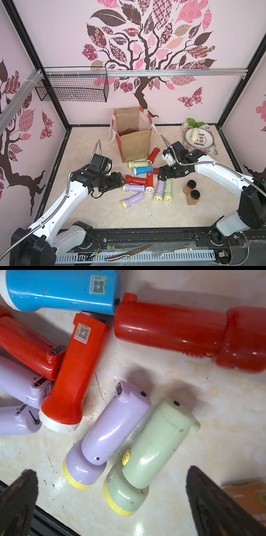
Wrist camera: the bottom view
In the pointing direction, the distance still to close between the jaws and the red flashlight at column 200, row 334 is 2.7in.
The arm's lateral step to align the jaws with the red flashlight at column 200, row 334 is 2.6in to the right.
